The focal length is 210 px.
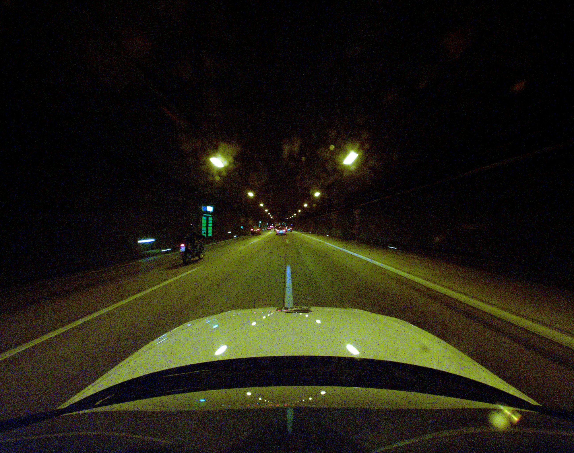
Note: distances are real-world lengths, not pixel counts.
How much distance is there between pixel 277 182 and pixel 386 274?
1230 centimetres

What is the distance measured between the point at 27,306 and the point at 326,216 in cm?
3713

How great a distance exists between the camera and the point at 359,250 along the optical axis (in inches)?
513

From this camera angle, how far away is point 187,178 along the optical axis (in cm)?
1630

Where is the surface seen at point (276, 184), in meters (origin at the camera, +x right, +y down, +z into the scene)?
(-1.21, -3.35, 18.01)

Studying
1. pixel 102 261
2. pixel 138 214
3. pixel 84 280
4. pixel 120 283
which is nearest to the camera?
pixel 120 283

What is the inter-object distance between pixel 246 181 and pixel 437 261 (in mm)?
13407

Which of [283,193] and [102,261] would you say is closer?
[102,261]

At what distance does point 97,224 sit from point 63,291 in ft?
18.2

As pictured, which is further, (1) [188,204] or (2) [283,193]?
(2) [283,193]

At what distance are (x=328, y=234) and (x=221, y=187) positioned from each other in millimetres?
21809

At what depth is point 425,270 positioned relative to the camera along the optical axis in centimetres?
702

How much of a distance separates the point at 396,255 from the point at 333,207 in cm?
2117

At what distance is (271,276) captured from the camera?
21.8ft

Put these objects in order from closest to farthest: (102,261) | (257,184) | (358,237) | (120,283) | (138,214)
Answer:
1. (120,283)
2. (102,261)
3. (138,214)
4. (257,184)
5. (358,237)

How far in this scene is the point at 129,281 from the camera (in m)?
6.38

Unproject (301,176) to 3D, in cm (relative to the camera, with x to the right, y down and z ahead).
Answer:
(71, -335, 1491)

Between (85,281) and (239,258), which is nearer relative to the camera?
(85,281)

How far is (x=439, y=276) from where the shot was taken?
243 inches

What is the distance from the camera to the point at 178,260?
8.11m

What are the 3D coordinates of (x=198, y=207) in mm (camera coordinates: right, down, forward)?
(-9017, -1738, 20966)

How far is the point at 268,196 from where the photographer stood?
83.6 ft

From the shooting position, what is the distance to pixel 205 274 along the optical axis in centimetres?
707
